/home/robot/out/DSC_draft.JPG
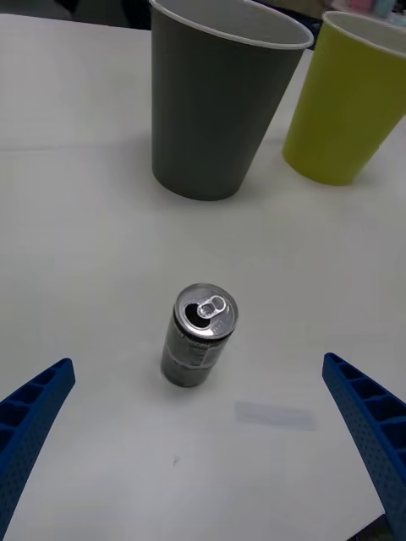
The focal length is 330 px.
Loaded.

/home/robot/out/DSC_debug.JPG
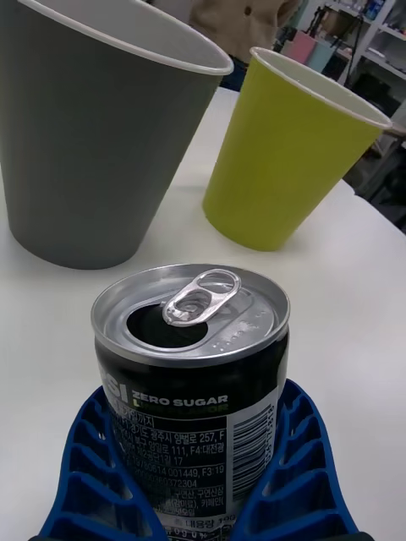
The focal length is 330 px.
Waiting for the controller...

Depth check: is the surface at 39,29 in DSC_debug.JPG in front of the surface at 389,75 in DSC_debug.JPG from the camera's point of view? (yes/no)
Yes.

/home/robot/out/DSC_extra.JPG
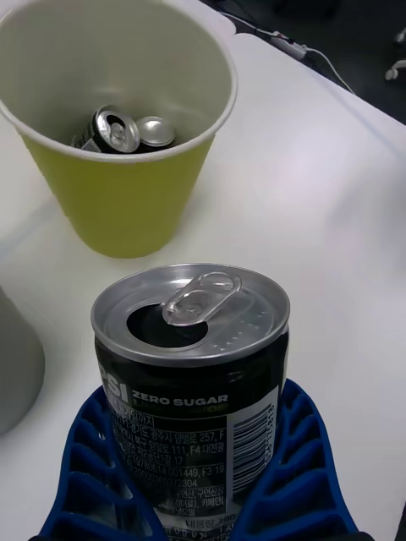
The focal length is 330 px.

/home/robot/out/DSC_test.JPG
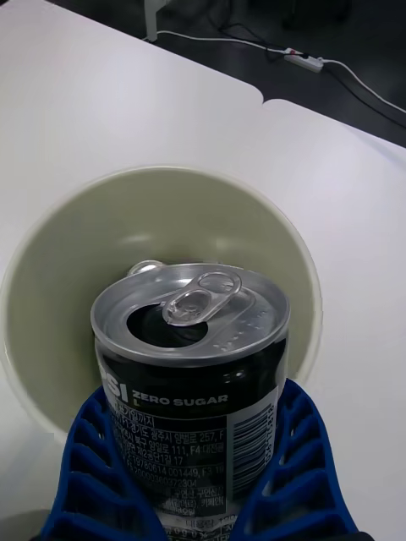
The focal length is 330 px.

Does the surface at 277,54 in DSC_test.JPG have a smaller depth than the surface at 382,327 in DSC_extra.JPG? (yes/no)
No.

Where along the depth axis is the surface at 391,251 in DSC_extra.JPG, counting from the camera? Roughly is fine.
54 centimetres.

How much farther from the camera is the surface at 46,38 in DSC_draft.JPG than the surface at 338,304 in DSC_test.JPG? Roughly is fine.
34 centimetres.

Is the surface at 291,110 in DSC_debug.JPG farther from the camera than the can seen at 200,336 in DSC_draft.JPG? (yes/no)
Yes.

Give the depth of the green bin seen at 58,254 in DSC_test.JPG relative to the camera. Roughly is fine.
26 centimetres.

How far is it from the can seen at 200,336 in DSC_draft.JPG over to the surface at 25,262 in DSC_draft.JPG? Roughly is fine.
25 centimetres.

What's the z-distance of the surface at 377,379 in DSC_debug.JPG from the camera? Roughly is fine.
42 centimetres.

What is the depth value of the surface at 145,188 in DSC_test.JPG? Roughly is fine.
27 centimetres.

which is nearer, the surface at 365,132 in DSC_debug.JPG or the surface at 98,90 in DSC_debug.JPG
The surface at 98,90 in DSC_debug.JPG.

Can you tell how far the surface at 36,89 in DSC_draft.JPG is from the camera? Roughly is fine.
64 centimetres.

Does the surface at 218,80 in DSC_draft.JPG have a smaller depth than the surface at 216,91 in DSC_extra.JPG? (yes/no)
No.

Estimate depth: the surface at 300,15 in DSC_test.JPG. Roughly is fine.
218 centimetres.

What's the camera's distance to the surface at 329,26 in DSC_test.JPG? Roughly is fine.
214 centimetres.

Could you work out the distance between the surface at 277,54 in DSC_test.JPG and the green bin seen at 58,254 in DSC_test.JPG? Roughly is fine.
228 centimetres.

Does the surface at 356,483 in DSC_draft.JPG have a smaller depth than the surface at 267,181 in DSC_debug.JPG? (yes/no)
Yes.

